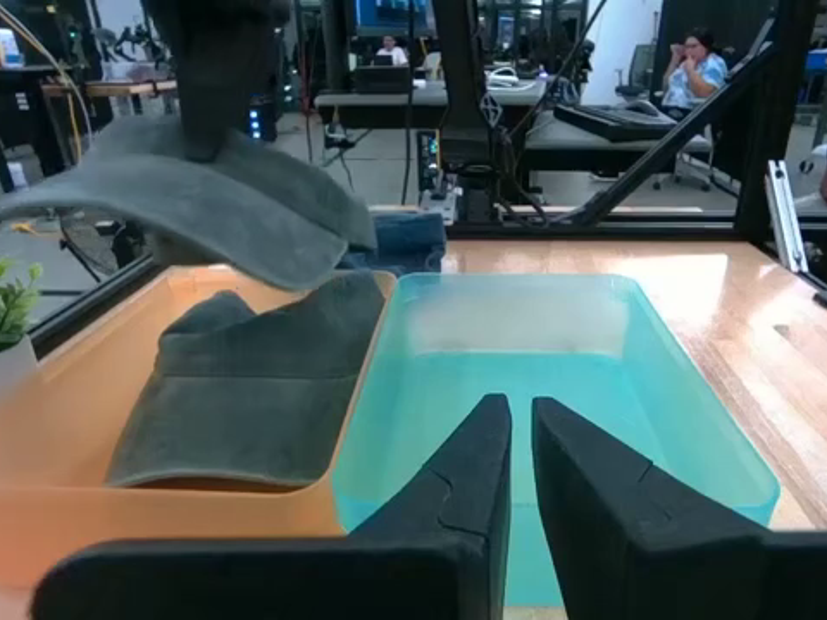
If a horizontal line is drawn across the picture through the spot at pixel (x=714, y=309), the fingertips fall below it.
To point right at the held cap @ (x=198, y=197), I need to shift 5.0 in to the left and 0.8 in up.
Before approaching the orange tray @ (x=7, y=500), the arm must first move 8.1 in to the left and 4.0 in down.
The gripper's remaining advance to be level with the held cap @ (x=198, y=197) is 6.0 in.
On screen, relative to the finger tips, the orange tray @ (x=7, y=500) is lower.
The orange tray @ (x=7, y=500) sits 9.4 in from the camera.
